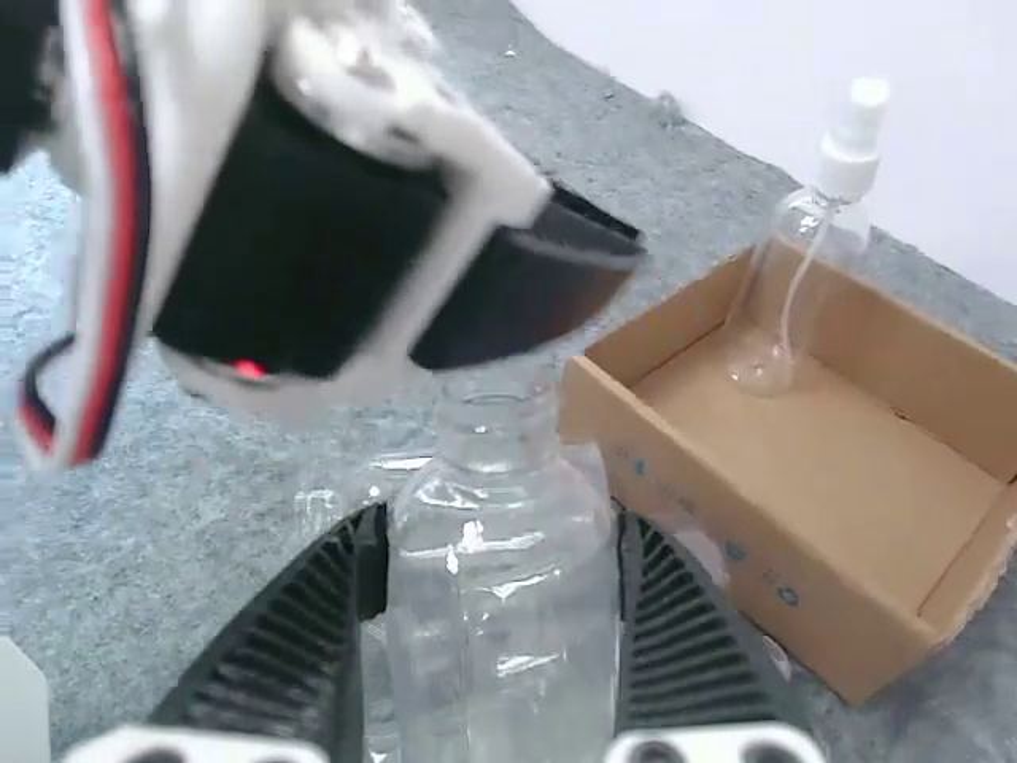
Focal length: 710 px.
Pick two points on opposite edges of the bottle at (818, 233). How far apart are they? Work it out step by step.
Physical span ≈ 14.3 cm
Edge pixels: (737, 384), (883, 113)
Span in pixels = √((883 − 737)² + (384 − 113)²) = 308 px
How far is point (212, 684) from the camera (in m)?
0.081
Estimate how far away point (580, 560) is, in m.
0.121
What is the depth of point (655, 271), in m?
0.426
